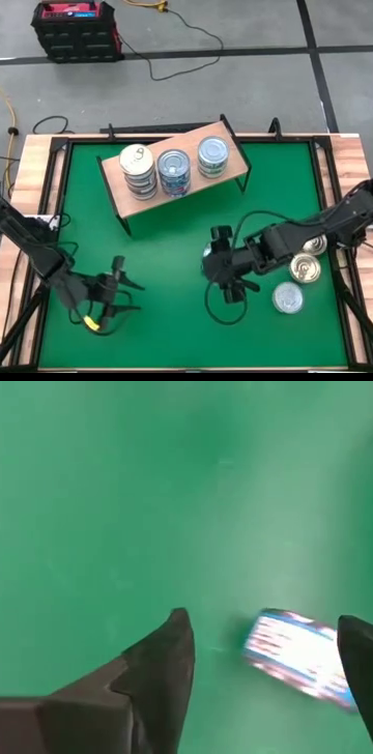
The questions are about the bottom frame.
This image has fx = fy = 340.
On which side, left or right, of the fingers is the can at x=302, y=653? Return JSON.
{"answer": "right"}

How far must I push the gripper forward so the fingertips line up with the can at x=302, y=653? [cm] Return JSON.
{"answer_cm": 7.5}

